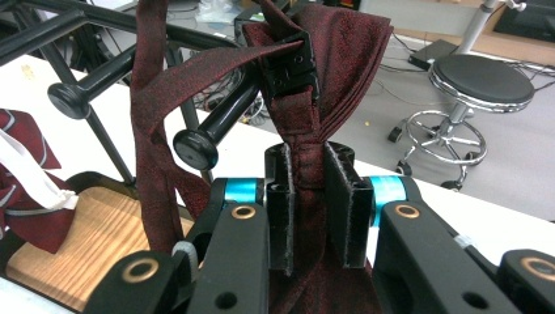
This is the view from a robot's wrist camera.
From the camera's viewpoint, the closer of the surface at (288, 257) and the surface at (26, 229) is the surface at (288, 257).
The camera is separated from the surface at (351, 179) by 80 mm.
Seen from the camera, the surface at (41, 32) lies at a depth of 112 mm.
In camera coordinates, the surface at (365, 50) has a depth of 97 mm.
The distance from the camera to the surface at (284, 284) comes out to 89 mm.
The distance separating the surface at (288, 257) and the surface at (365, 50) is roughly 72 mm.
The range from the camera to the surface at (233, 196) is 79 mm.
